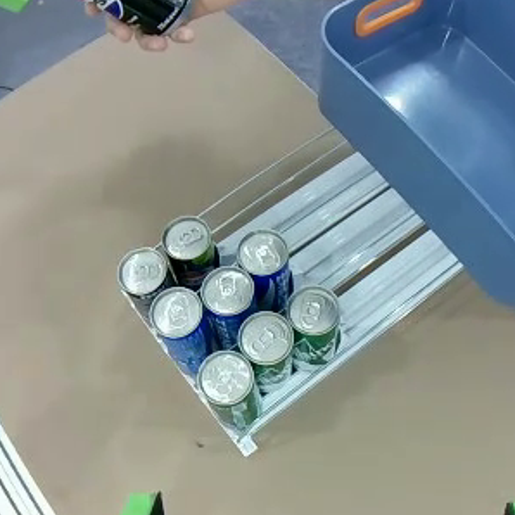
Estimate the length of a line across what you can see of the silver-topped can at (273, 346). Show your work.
True size ≈ 4.5 cm
Opposite edges: (250, 358), (293, 337)
Size in the image = √((293 - 250)² + (358 - 337)²) = 48 px
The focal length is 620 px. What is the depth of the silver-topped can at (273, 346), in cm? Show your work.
Distance from the camera = focal length × true size / size in the image = 620 × 4.5 / 48 = 58.1 cm
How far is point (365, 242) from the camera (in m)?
0.762
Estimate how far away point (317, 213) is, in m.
0.772
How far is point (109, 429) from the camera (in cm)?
68.6
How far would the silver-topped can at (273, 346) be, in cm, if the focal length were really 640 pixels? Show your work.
Distance from the camera = focal length × true size / size in the image = 640 × 4.5 / 48 = 60.0 cm
